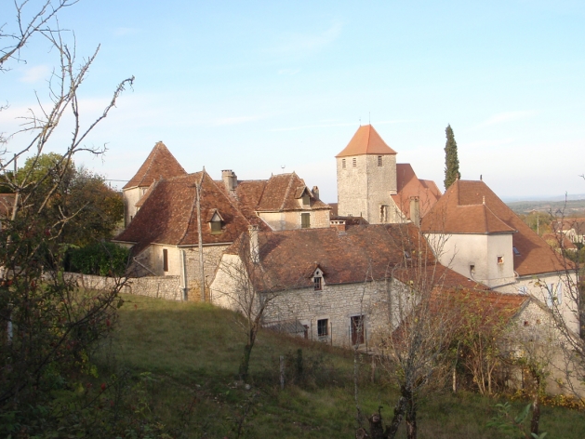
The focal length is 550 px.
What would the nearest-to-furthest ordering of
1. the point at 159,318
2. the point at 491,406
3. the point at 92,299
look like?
the point at 92,299 < the point at 491,406 < the point at 159,318

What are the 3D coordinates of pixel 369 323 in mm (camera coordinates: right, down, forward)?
(3300, 4433, 23157)

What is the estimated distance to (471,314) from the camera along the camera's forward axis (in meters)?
15.0

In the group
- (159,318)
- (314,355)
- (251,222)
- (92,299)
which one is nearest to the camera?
(92,299)

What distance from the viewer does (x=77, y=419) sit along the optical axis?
16.1 ft

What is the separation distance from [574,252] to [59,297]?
22.6 ft

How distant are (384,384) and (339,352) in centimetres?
532

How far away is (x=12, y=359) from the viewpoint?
4966mm

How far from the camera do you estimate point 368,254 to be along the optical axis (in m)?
23.9

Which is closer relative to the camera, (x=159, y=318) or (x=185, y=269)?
(x=159, y=318)

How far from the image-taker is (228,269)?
78.6ft

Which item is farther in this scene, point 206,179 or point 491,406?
point 206,179

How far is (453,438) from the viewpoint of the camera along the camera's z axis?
36.8 feet

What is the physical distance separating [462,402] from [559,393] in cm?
358

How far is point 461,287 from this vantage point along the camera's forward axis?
1671cm

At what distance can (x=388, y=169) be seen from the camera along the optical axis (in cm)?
6202

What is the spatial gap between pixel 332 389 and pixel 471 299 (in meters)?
5.10

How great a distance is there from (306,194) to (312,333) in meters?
12.5

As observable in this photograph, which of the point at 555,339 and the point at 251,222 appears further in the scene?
the point at 251,222

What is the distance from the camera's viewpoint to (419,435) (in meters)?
11.2

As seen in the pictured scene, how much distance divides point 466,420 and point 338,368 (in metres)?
4.33

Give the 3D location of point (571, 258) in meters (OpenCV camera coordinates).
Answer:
(3.80, 0.53, 7.32)

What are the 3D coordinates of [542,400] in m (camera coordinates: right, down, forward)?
(7.05, 5.10, 15.13)
